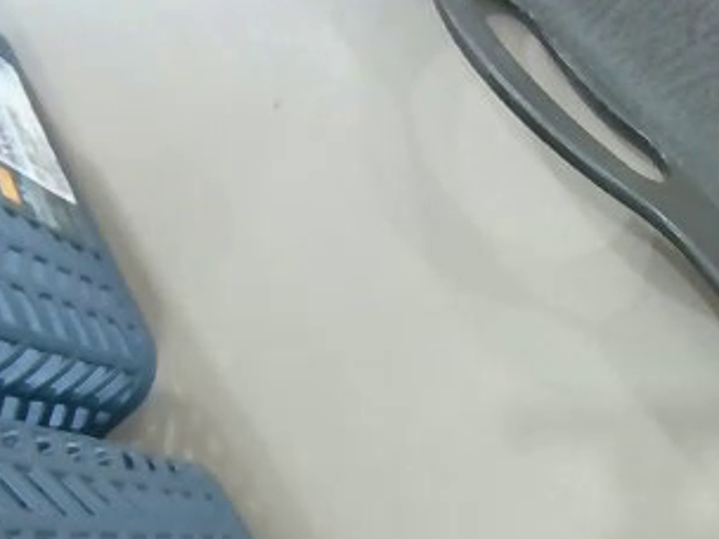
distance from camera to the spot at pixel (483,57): 23.2cm
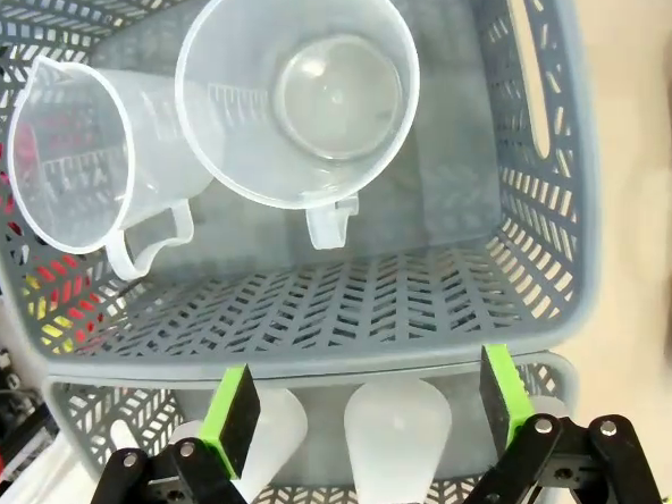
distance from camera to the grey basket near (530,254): 20.0cm
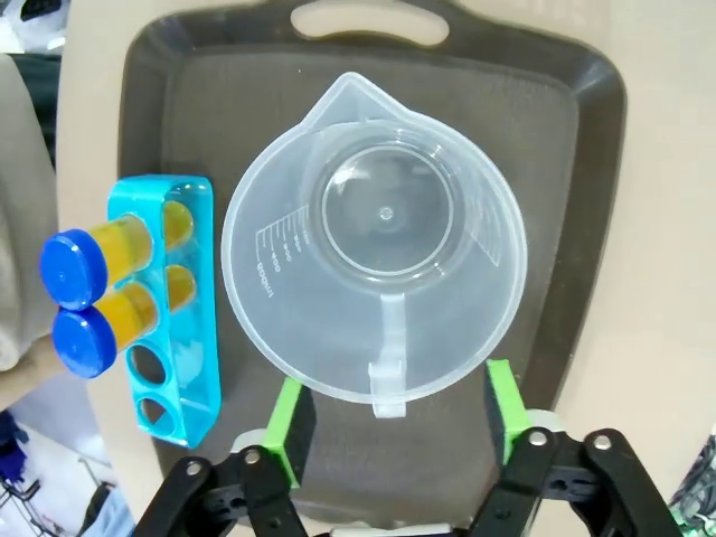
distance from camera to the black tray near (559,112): 20.0cm
